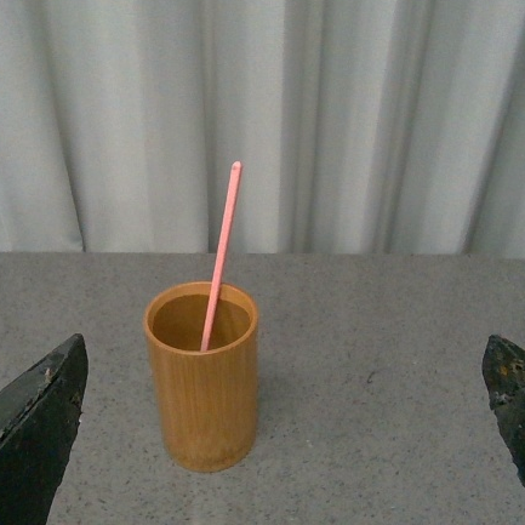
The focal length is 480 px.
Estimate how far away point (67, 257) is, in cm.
64.5
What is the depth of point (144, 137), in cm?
56.8
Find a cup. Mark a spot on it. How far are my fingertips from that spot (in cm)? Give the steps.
Where the fingertips would meet: pixel (274, 348), depth ≈ 10.0 cm
Cup: pixel (205, 388), depth ≈ 32.9 cm
Ahead = object depth − fingertip depth = 32.9 − 10.0 = 22.9 cm
Right of the fingertips ≈ -2.9 cm
Down from the fingertips ≈ 7.9 cm
Straight-line distance = √(ahead² + right² + down²) = √(22.9² + (-2.9)² + 7.9²) = 24.4 cm
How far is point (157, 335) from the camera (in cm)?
36.0
